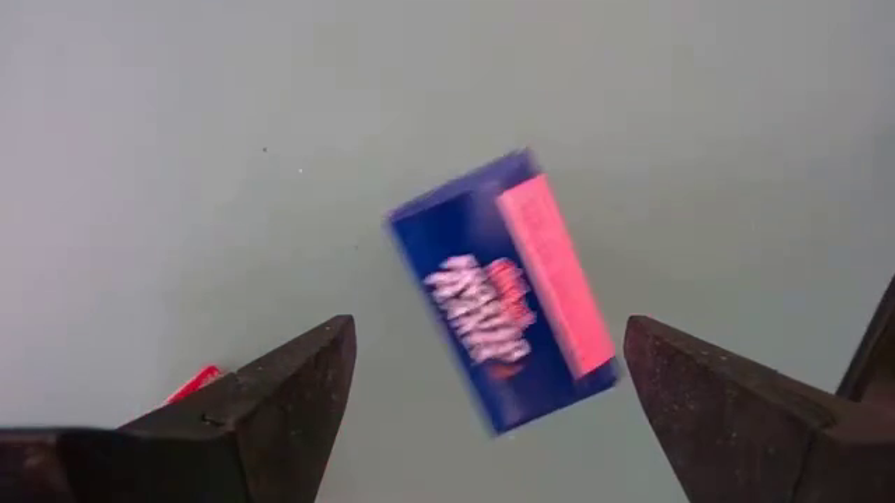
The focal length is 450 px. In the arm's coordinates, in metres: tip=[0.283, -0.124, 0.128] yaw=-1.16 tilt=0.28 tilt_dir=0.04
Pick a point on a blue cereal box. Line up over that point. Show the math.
Blue cereal box: pixel (480, 229)
Going straight down, the gripper lands at: (484, 323)
Error right in the image: about -0.002 m
Error up in the image: about 0.025 m
Image right, in the arm's axes = (cos(yaw), sin(yaw)) = (cos(-1.16), sin(-1.16)) = (0.399, -0.917)
Image up, in the arm's axes = (-sin(yaw), cos(yaw)) = (0.917, 0.399)
Move = error right * image right + error up * image up = -0.002 * (0.399, -0.917) + 0.025 * (0.917, 0.399) = (0.022, 0.012) m
Target = tip + move = (0.283, -0.124) + (0.022, 0.012) = (0.305, -0.112) m
Distance to move = sqrt(0.022^2 + 0.012^2) = 0.025 m
Already lined up (within 0.02 m)? 0.025 >= 0.02, so no
